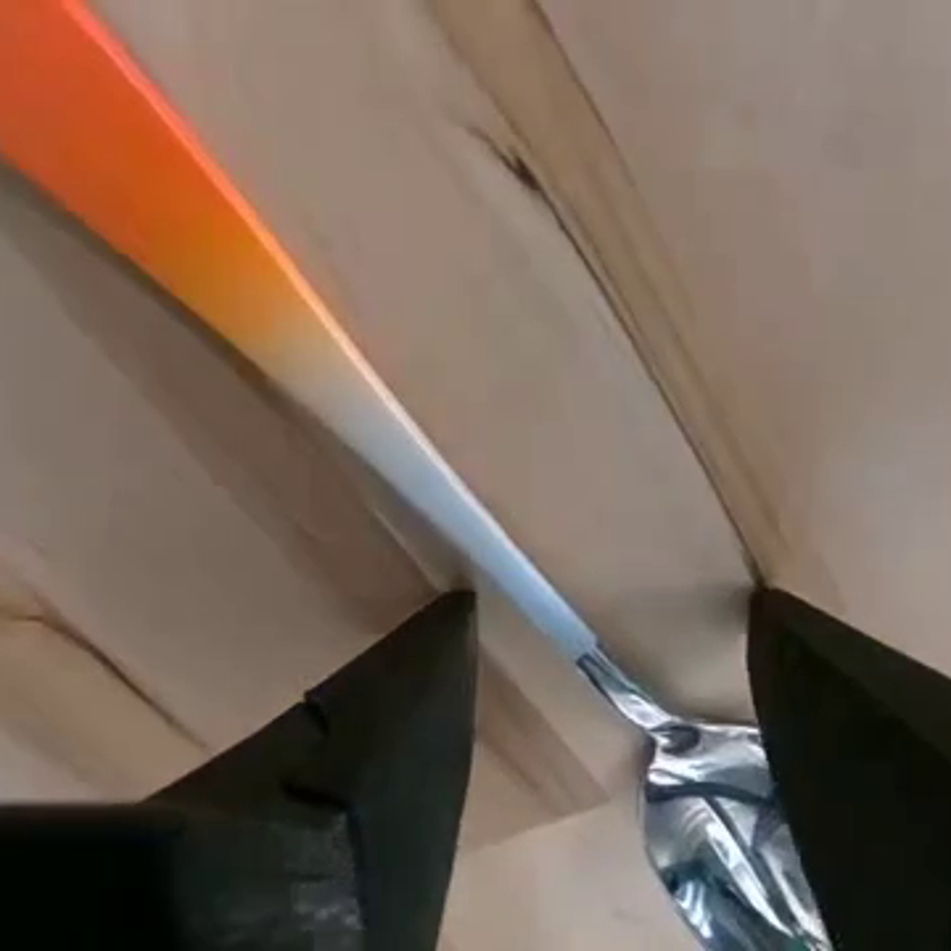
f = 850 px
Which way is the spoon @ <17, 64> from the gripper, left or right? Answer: left
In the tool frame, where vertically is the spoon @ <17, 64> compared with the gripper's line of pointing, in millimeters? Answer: up by 63
